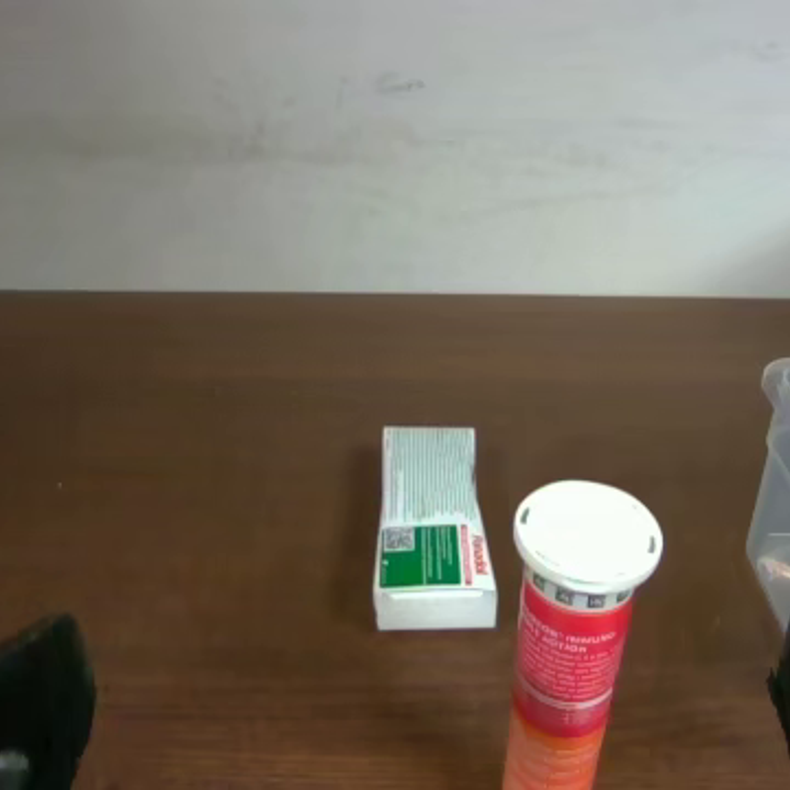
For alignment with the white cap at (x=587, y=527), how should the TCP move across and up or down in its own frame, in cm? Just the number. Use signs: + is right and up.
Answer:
(3.4, -2.7)
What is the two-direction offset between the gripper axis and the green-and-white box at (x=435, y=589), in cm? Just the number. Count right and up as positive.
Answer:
(-0.1, -12.9)
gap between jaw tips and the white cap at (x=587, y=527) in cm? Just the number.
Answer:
7.7
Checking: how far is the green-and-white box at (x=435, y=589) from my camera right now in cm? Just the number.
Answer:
29.4
